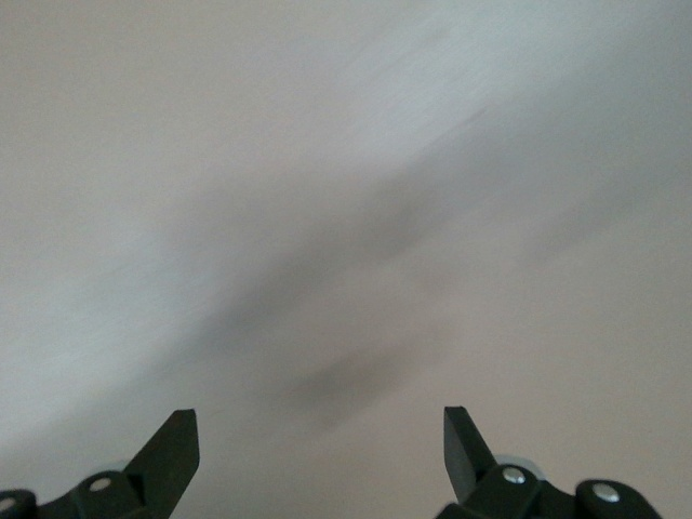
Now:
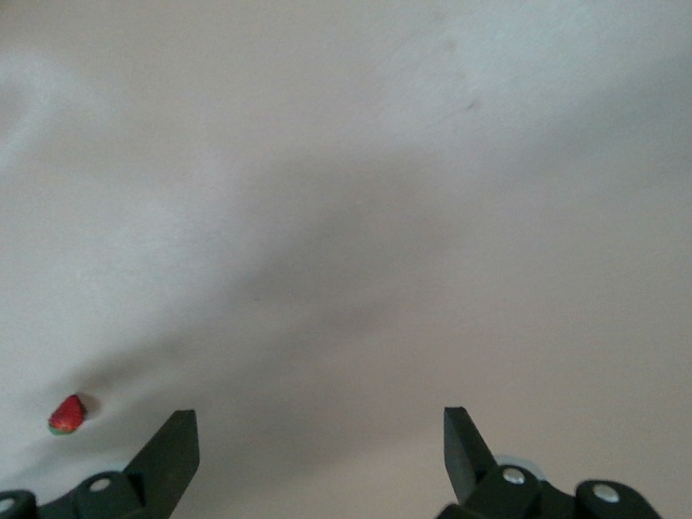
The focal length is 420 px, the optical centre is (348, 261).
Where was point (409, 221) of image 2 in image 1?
[407, 281]
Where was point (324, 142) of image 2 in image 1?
[277, 188]
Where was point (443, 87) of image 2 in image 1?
[433, 94]
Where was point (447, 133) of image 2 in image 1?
[445, 157]
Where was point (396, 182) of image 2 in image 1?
[383, 231]
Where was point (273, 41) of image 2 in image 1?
[185, 58]
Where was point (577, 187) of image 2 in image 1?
[630, 209]
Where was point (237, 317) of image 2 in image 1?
hidden
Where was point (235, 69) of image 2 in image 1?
[136, 103]
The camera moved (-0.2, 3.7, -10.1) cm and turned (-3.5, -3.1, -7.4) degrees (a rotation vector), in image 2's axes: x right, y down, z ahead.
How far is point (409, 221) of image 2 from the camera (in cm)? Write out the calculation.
Same point in image 1: (407, 281)
Lens distortion: small
Corrected for the turn = (407, 281) rotated by (3.5, 3.1, 7.4) degrees = (429, 264)
Parallax in y = 264 - 221 = 43 px
Pixels from centre = 264 - 261 = 3 px
Depth = (focal length * move down - pixels from centre * move ahead) / parallax = (420 * 3.7 - 3 * (-10.1)) / 43 = (1554 - (-30.3)) / 43 = 1584.3 / 43 = 36.8 cm
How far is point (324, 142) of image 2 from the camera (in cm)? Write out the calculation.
Same point in image 1: (277, 188)
Lens distortion: small
Corrected for the turn = (277, 188) rotated by (3.5, 3.1, 7.4) degrees = (311, 155)
Parallax in x = 311 - 324 = -13 px
Pixels from centre = 311 - 348 = -37 px
Depth = (focal length * move right - pixels from centre * move ahead) / parallax = (420 * (-0.2) - (-37) * (-10.1)) / (-13) = (-84 - 373.7) / (-13) = -457.7 / (-13) = 35.2 cm
